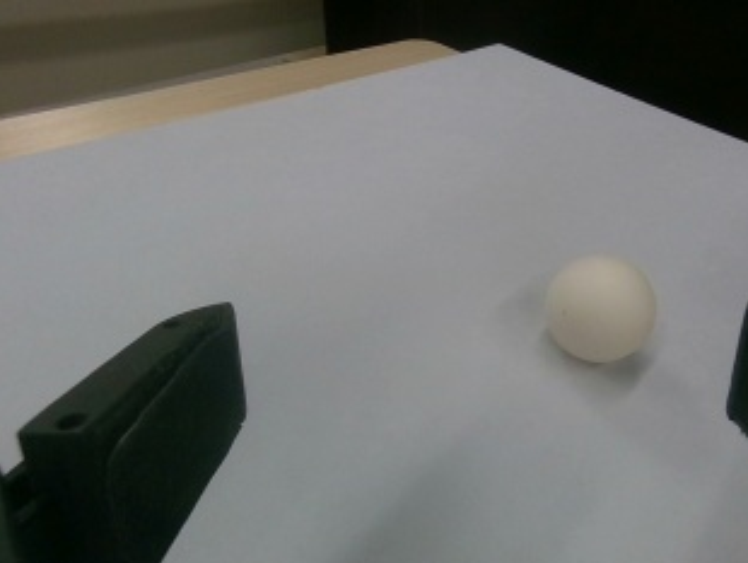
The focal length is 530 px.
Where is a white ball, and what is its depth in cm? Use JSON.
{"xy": [599, 298], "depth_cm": 18.1}
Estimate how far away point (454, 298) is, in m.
0.224
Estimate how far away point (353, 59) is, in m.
0.471
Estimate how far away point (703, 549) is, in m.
0.154
